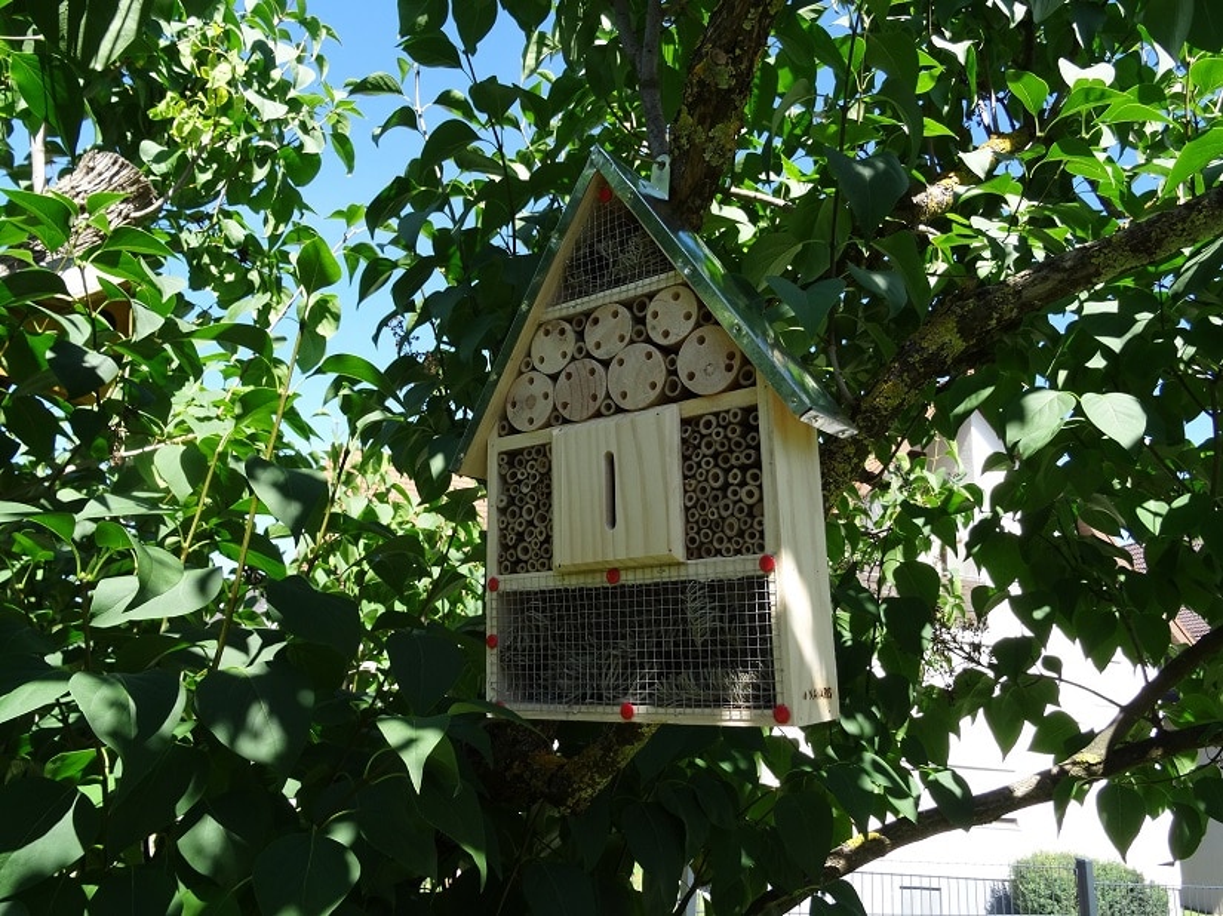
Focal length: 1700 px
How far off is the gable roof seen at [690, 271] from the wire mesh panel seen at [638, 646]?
9.8 inches
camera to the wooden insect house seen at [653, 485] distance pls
43.6 inches
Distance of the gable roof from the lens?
44.0 inches
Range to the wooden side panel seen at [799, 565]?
43.0 inches
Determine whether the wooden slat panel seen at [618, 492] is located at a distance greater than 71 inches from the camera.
no
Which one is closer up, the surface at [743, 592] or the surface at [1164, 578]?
the surface at [743, 592]
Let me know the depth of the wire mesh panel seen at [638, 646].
44.4 inches
